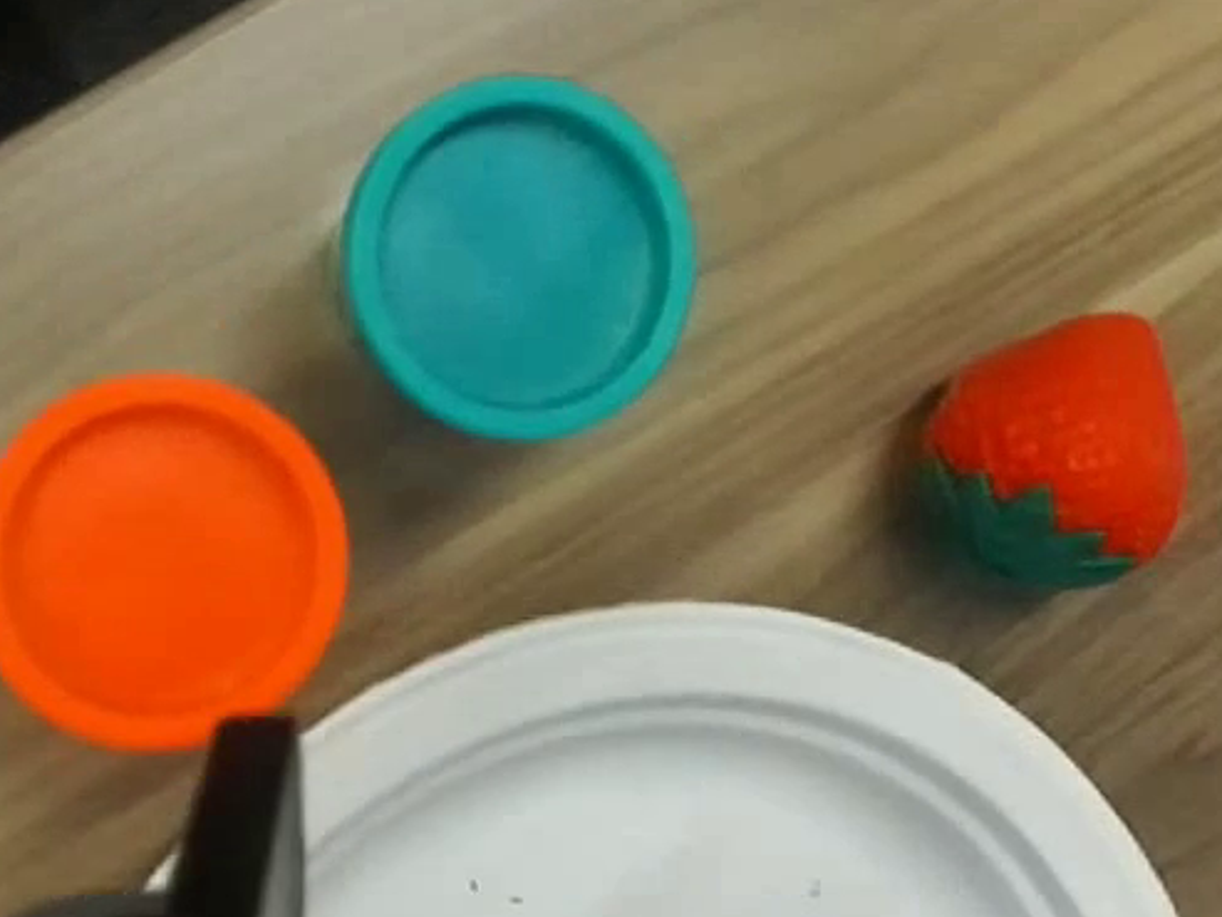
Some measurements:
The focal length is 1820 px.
The strawberry at <1054, 427> width in cm?
4.2
Which is closer: the white plate at <712, 856>, the orange lid at <162, 514>?
orange lid
What's the camera's distance to the strawberry at <1054, 427> in cm?
29.5
